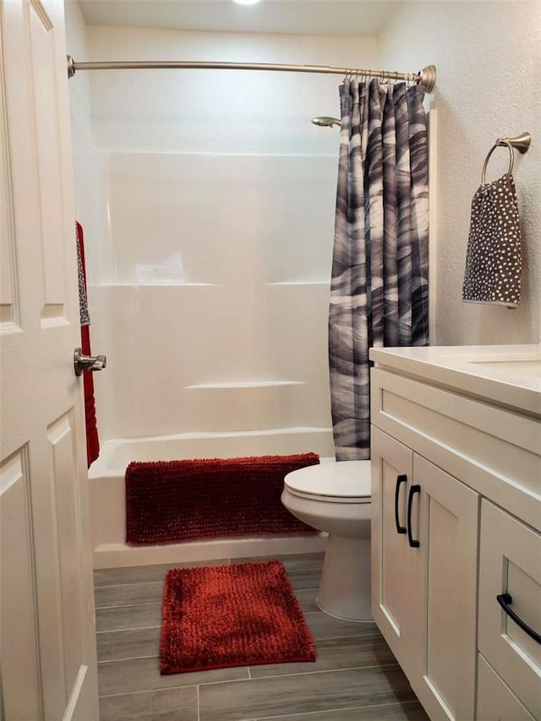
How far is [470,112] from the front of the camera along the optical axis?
1858 millimetres

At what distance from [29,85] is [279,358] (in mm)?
2201

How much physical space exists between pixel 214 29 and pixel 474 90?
157 cm

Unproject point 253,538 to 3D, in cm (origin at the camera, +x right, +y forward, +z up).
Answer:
(-7, 230, -75)

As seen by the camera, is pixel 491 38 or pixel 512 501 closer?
pixel 512 501

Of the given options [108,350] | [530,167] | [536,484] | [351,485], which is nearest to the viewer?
[536,484]

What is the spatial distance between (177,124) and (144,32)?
0.46m

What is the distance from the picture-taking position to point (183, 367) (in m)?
2.95

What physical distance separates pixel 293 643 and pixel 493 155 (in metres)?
1.64

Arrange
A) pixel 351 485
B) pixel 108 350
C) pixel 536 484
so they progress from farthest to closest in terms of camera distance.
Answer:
pixel 108 350, pixel 351 485, pixel 536 484

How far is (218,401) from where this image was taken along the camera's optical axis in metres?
2.96

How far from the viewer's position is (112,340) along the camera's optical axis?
9.37 ft

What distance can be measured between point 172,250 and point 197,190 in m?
0.34

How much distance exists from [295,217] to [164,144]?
0.79 metres

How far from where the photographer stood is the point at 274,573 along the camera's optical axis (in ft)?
6.98

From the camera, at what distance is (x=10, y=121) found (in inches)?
32.2

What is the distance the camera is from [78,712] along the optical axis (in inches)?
43.1

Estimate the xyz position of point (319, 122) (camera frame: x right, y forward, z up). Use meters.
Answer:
(0.21, 2.38, 1.04)

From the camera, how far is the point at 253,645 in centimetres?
167

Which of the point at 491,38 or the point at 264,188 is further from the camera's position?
the point at 264,188

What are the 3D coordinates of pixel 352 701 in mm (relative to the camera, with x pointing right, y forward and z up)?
(214, 1439, -897)

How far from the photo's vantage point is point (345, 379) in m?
2.20

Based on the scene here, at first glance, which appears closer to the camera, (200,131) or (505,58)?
(505,58)
